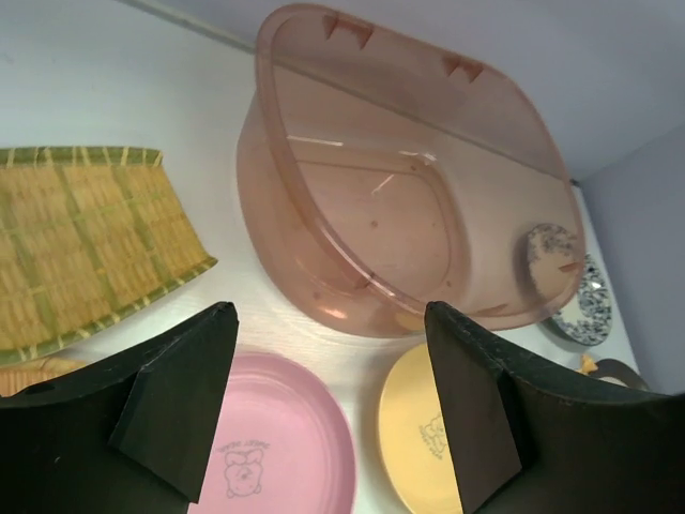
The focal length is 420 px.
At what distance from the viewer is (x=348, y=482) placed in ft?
1.28

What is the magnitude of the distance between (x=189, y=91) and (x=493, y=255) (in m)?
0.45

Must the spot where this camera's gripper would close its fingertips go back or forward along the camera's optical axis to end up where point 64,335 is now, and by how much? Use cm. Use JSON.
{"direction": "forward", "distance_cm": 16.1}

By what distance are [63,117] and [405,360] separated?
1.397 feet

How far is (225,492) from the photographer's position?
0.35 meters

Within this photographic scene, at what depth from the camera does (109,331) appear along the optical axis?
1.135ft

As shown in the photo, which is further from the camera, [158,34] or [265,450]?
[158,34]

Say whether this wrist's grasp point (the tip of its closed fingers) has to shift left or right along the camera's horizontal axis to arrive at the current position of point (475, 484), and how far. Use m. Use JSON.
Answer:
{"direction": "right", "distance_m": 0.036}

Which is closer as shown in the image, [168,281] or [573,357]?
[168,281]

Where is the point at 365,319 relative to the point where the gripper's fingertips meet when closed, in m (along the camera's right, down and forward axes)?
(0.026, 0.042, 0.282)

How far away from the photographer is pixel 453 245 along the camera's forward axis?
611 millimetres

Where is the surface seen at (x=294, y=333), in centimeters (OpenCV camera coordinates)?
(-5.2, 7.3, 43.2)

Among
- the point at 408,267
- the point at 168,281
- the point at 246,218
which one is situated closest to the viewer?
the point at 168,281

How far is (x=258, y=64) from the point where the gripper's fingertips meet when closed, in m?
0.26

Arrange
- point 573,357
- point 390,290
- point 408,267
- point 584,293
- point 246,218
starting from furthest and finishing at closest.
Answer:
point 584,293
point 573,357
point 408,267
point 246,218
point 390,290

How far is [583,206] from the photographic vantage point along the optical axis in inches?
34.76

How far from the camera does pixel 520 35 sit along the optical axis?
579 mm

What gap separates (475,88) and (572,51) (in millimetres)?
186

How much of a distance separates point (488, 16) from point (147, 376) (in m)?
0.63

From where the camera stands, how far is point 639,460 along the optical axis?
4.7 centimetres

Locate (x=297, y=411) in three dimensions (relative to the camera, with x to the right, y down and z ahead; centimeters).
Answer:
(-4.7, 14.3, 40.2)

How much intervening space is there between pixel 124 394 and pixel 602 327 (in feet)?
2.61

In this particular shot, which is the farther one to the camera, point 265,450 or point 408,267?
point 408,267

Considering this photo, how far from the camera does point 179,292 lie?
15.27 inches

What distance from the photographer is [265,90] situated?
12.79 inches

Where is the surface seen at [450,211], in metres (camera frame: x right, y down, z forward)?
(0.159, -0.078, 0.636)

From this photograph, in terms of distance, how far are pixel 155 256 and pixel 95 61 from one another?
0.23m
